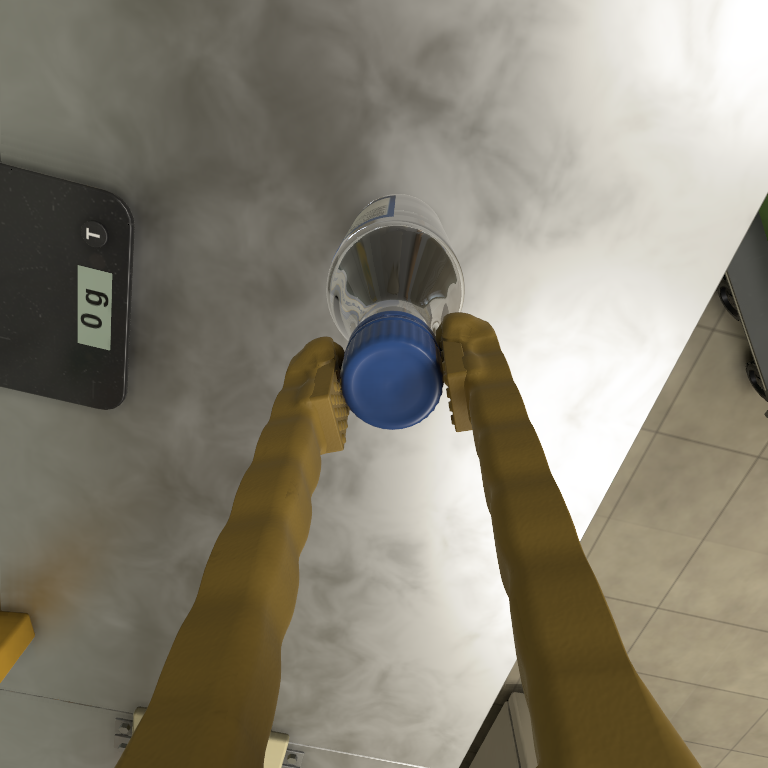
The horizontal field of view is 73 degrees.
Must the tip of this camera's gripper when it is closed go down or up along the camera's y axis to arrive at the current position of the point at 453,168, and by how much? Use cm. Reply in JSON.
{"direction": "up", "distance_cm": 13.7}

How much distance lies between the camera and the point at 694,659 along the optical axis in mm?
1798

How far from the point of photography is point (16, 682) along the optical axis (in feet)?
1.929

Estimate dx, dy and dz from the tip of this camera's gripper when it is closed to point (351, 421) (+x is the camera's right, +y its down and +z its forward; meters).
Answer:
(-0.030, 0.038, 0.258)

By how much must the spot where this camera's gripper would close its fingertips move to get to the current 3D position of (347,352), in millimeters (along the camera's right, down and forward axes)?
(-15, -3, -15)

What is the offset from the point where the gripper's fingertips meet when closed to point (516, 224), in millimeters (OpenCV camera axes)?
(89, -104, 188)

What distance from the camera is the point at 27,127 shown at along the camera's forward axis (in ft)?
1.129

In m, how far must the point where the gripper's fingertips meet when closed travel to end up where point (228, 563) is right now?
0.098

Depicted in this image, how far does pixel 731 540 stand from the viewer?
1.575 metres

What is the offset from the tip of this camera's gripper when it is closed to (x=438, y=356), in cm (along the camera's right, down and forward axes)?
(1.3, -0.1, -1.7)

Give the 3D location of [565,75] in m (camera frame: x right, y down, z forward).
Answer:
(0.113, -0.191, 0.322)

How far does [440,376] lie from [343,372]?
0.093ft

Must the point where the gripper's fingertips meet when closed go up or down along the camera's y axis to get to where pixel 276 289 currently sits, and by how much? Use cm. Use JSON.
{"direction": "up", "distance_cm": 6.3}

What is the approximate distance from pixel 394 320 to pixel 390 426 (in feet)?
0.106

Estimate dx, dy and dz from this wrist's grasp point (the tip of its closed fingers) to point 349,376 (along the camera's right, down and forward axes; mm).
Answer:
(-13, 5, -22)

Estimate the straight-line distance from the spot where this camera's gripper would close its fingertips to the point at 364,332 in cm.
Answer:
2.1

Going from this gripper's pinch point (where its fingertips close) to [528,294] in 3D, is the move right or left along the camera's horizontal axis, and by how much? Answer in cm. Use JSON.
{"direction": "right", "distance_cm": 10.3}

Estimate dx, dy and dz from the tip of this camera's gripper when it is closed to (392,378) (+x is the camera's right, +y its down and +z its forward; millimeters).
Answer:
(-1, 5, -22)

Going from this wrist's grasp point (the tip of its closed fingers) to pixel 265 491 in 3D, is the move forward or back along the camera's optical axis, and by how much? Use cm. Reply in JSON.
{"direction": "back", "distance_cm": 6.8}

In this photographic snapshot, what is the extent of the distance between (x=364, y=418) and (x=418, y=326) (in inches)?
1.30
